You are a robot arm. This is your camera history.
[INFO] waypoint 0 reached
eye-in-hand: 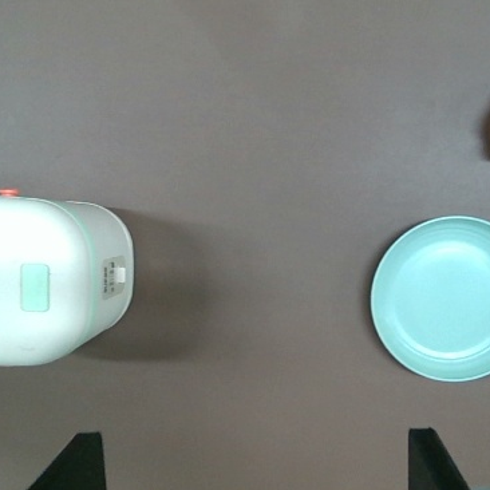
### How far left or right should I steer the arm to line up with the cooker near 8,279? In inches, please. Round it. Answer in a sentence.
Measured sideways from the fingers, the position of the cooker near 8,279 is 10 inches left.

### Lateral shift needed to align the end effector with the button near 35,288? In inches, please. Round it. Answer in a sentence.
The horizontal offset in the image from the tool tip to the button near 35,288 is 9 inches left.

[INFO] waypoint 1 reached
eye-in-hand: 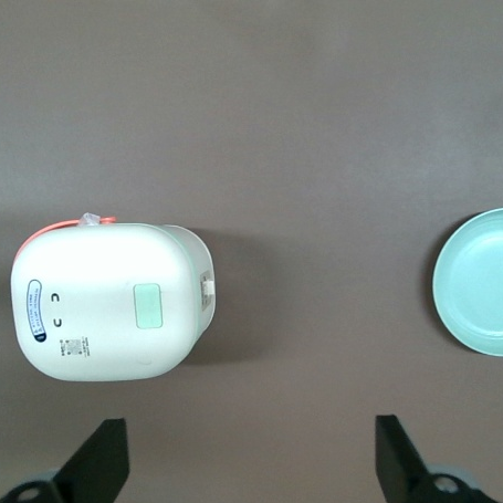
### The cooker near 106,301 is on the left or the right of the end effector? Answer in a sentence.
To grasp the cooker near 106,301, the jaws have to slide left.

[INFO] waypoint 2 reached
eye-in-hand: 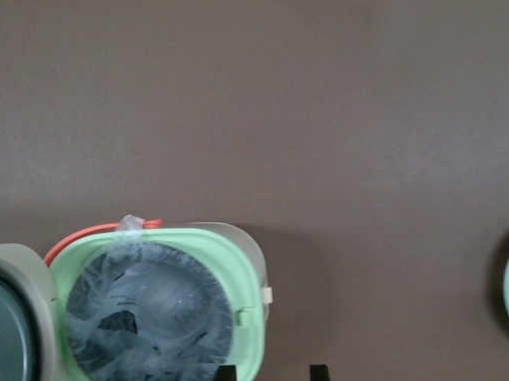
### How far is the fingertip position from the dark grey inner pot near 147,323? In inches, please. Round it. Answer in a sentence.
Measured at the fingertips, my distance to the dark grey inner pot near 147,323 is 8 inches.

